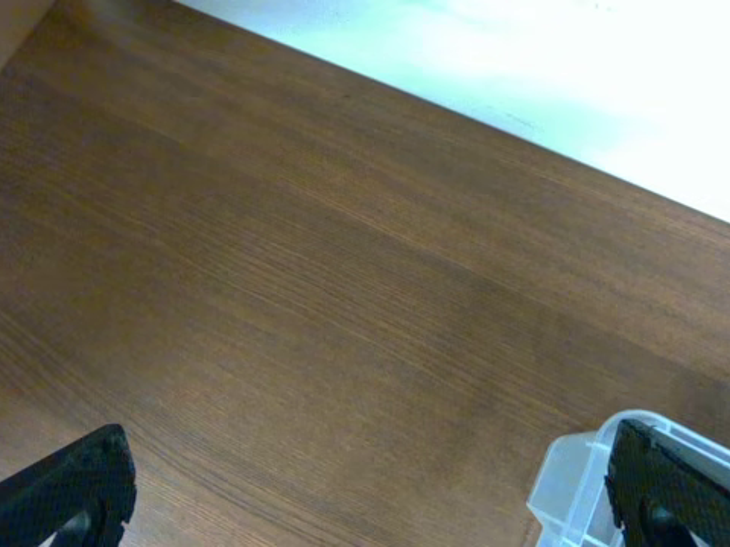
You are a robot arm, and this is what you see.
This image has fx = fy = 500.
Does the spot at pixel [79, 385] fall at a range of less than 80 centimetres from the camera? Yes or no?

Yes

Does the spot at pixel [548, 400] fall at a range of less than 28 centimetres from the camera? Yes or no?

No

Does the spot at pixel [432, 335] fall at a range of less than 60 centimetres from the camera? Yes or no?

Yes

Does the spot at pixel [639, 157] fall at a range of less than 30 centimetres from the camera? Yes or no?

No

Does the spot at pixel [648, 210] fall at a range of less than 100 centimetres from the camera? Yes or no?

Yes

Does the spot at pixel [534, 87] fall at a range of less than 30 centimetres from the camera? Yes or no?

No

